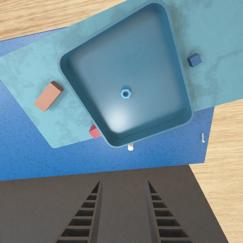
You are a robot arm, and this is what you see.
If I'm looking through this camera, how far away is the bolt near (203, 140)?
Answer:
18 inches or so.
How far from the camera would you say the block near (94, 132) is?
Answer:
Depth: 17 inches.
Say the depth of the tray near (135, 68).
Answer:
Somewhere near 14 inches.
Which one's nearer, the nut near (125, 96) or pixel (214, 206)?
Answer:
The nut near (125, 96) is closest.
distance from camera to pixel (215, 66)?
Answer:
It's 14 inches away.
